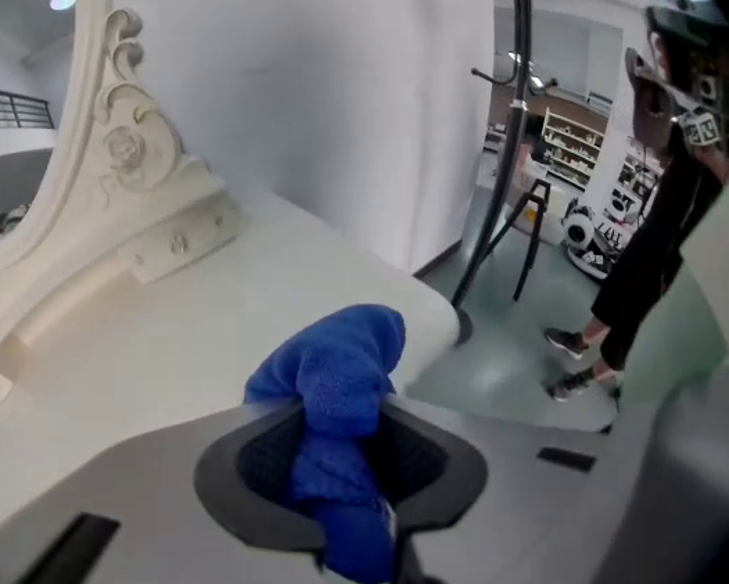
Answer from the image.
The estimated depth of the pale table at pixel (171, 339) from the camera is 6.6 in.
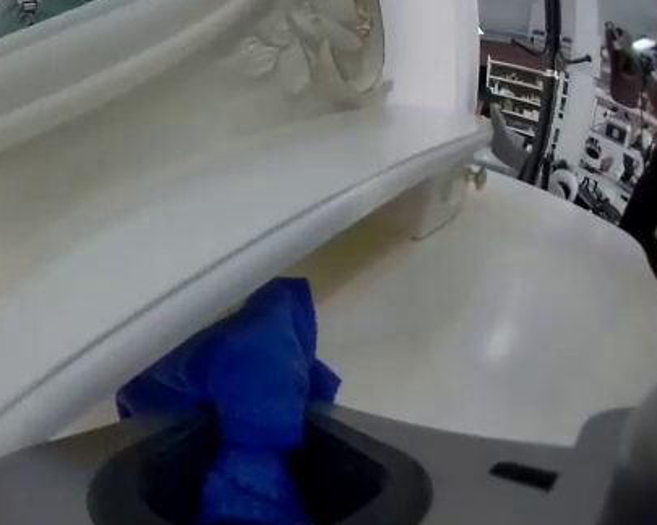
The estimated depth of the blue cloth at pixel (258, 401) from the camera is 2.4 in.
